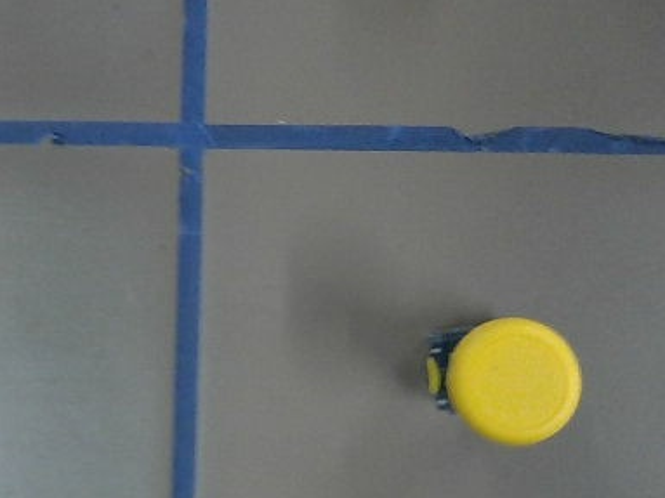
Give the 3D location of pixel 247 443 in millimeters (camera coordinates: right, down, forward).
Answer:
(-34, 79, 324)

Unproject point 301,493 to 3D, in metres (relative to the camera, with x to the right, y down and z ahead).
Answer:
(-0.012, 0.099, 0.323)

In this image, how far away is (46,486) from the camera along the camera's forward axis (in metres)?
0.325

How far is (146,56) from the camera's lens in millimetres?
329

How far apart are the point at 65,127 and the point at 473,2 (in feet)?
0.560

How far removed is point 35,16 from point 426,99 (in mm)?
164

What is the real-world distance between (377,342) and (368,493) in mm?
61

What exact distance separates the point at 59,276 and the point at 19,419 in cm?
6.3

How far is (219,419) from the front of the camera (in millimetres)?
324

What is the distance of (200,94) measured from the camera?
0.328 m

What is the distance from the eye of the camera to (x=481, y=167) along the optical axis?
1.065 feet

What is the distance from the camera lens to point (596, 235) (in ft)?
1.058

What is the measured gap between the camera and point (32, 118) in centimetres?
33.0

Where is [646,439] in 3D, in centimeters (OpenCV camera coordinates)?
(12.0, 7.4, 32.0)

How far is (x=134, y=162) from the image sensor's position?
1.077 feet

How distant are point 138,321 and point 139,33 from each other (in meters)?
0.118

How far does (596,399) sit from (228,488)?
0.489 ft

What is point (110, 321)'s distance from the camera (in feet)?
1.071
